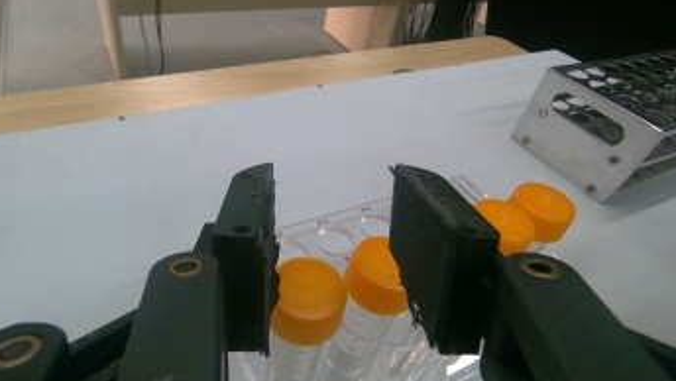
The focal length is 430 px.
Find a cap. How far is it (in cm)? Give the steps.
Position in the image: (307, 317)
Opposite edges: (304, 345), (315, 257)
Apparent size = sqrt((315 - 304)^2 + (345 - 257)^2) = 89 px
True size: about 2.3 cm
Depth = focal length * true size / apparent size = 430 * 2.3 / 89 = 11.1 cm
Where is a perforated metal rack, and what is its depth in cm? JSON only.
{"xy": [614, 120], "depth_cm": 33.3}
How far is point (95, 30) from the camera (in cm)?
205.8
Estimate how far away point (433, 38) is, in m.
1.53
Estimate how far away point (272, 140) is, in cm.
36.5
